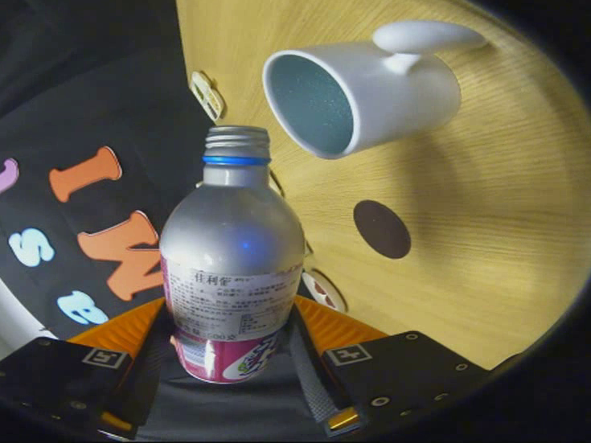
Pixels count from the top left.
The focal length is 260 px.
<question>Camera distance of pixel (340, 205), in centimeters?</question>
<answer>41.0 centimeters</answer>
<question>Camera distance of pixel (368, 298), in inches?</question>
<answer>19.6 inches</answer>
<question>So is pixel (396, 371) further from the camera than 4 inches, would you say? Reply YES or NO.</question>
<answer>NO</answer>
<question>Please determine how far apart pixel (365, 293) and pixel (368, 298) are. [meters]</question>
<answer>0.014 meters</answer>
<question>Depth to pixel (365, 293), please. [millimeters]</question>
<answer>499 millimeters</answer>
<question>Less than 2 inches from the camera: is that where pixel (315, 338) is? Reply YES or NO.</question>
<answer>NO</answer>
